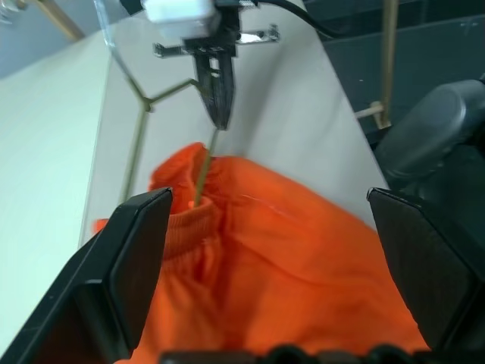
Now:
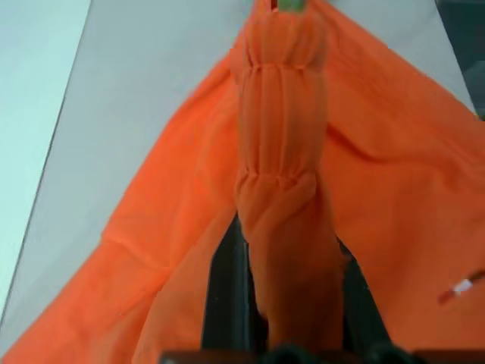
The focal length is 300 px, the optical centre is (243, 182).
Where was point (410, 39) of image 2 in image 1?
[335, 108]
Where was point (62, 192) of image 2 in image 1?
hidden
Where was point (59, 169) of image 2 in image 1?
hidden
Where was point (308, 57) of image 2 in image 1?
moved
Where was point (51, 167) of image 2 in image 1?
hidden
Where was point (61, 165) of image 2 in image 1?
hidden
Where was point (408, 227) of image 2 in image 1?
[342, 268]
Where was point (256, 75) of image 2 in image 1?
moved
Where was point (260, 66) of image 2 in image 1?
moved
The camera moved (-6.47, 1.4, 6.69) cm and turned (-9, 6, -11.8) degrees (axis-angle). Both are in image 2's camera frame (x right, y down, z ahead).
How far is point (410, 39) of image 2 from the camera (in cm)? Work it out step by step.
Same point in image 1: (335, 108)
Lens distortion: small
Corrected for the turn = (335, 108) rotated by (9, -6, 11.8) degrees = (323, 77)
Shift in x = 323 - 410 = -87 px
Pixels from centre = 323 - 243 = 80 px
Depth = (focal length * move right - pixels from centre * move ahead) / shift = (300 * (-6.47) - 80 * 6.69) / (-87) = (-1941 - 535.2) / (-87) = -2476.2 / (-87) = 28.5 cm
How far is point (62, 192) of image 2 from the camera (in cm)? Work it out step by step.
Same point in image 1: hidden, so can't triangulate
Estimated depth: about 29.1 cm
